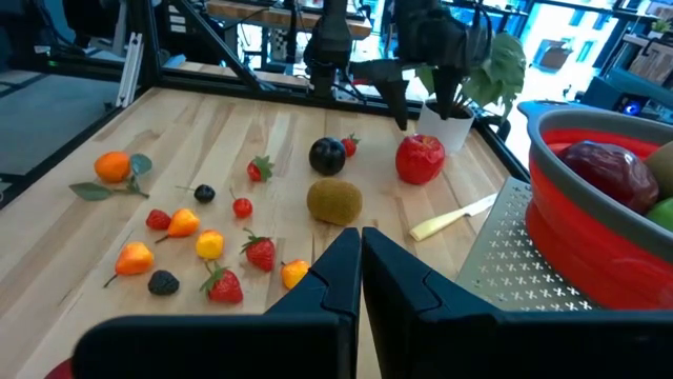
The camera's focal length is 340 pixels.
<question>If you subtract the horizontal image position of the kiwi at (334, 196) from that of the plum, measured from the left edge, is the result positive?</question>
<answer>Yes.</answer>
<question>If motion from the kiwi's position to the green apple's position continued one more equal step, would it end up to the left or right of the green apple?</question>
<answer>Right.</answer>
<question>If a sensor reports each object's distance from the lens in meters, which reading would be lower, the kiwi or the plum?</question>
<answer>The plum.</answer>
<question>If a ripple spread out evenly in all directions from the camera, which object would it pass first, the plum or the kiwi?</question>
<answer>The plum.</answer>
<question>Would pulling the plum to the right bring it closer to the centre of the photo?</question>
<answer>No.</answer>
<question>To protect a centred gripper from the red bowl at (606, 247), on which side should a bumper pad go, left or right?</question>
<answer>Right.</answer>
